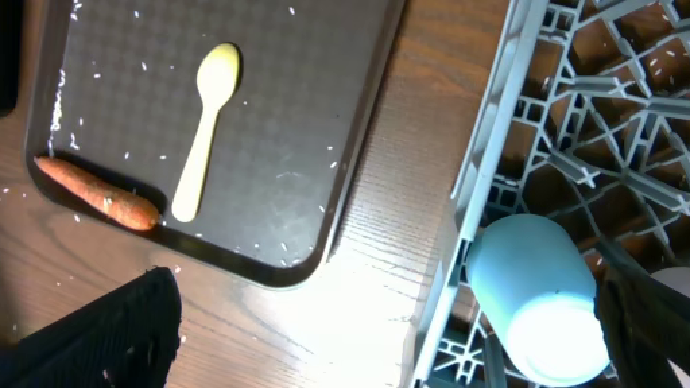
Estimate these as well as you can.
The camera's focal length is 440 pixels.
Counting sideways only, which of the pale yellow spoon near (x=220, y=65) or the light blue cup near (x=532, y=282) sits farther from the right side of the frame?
The pale yellow spoon
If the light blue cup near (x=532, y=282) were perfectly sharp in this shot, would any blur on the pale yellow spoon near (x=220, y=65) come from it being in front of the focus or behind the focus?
Behind the focus
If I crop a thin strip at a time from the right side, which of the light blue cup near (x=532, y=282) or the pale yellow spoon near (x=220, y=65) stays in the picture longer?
The pale yellow spoon
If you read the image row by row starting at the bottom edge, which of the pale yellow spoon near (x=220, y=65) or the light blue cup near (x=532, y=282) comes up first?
The light blue cup
